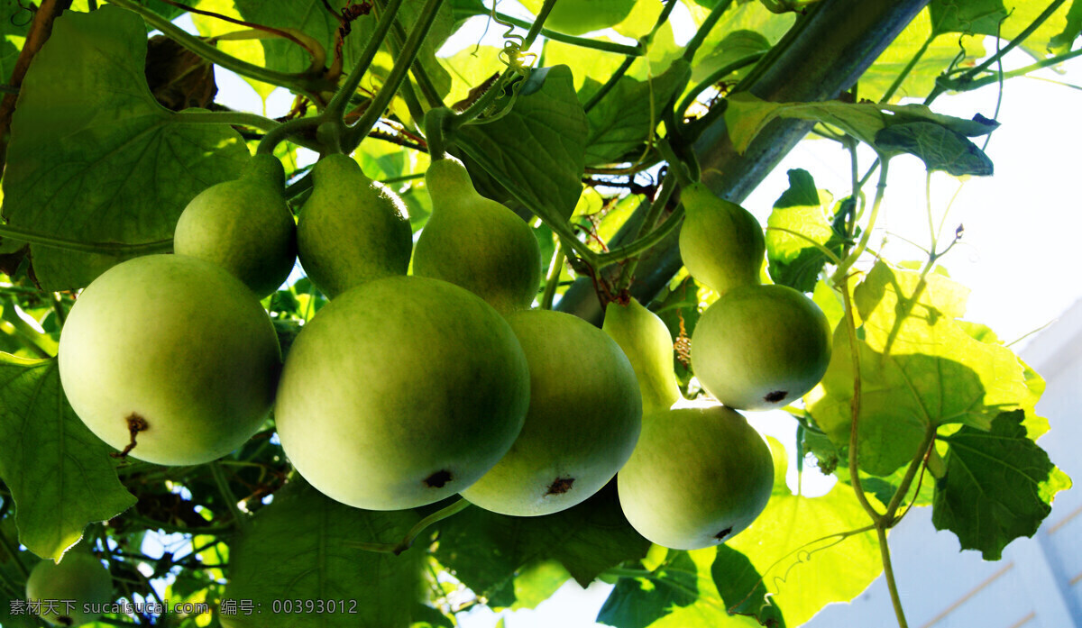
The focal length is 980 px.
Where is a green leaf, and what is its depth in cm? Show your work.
Position in the image: (872, 128)
Opposite edges: (725, 110), (989, 160)
Apparent size = sqrt((989 - 725)^2 + (160 - 110)^2) = 269 px
Real size: about 15.4 cm
Distance = focal length * real size / apparent size = 980 * 15.4 / 269 = 56.1 cm
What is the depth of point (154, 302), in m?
0.40
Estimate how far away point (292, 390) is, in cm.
40.0
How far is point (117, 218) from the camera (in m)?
0.58
